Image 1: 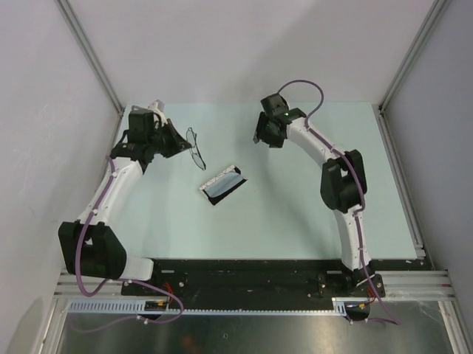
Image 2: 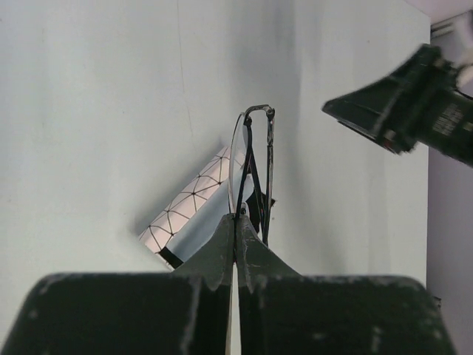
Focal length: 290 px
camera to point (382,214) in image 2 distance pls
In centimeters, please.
61.7
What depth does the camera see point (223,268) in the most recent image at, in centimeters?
7.9
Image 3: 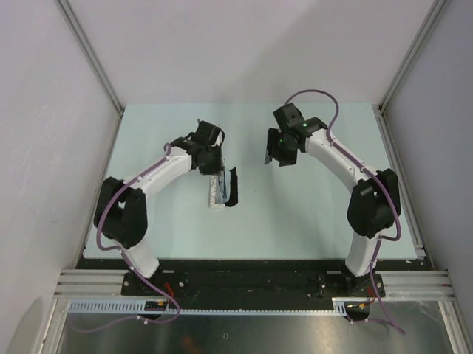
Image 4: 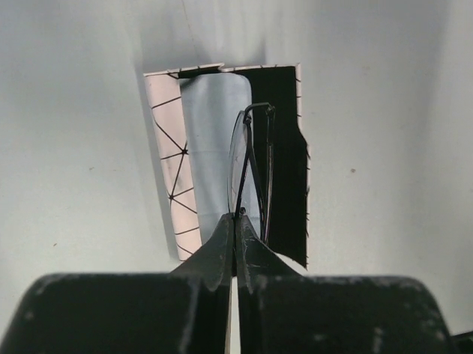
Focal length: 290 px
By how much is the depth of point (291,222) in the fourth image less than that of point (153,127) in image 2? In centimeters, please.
10.7
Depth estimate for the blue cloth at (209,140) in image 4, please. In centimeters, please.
22.5
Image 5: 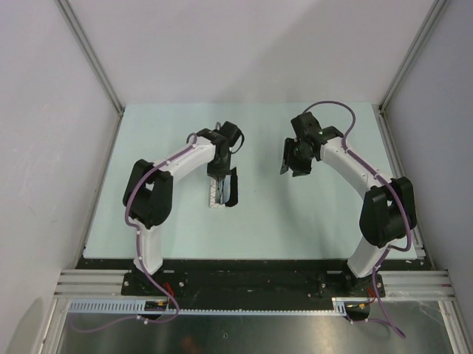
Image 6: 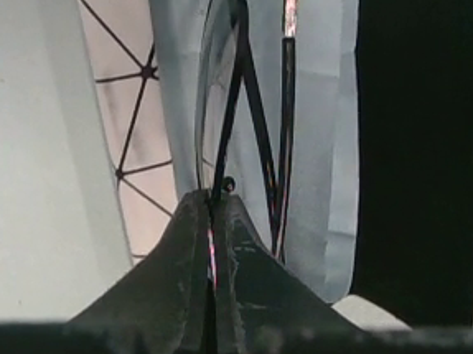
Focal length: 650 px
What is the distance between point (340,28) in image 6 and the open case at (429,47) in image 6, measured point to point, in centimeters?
2.3
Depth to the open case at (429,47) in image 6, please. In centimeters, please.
15.3
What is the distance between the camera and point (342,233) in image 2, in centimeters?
53.9
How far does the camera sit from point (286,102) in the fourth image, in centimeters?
20.0
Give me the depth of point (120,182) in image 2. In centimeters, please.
31.5
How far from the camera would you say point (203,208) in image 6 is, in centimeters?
13.1
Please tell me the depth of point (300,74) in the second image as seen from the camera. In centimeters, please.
46.4
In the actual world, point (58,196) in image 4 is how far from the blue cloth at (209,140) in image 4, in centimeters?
12.2
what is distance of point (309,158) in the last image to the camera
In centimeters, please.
18.2
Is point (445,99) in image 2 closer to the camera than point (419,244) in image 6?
no
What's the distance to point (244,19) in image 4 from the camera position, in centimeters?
20.4
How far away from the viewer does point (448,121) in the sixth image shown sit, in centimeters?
15.8
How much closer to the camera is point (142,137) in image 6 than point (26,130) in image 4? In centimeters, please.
3.2
